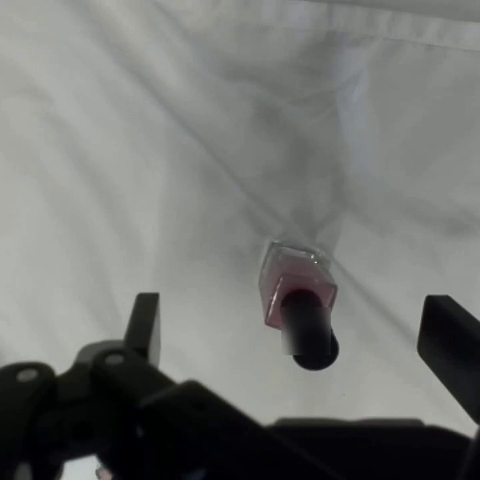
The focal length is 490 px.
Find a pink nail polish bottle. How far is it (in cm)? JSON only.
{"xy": [293, 271], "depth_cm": 22.0}
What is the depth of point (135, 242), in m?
0.253
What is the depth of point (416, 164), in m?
0.233
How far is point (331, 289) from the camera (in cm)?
21.2
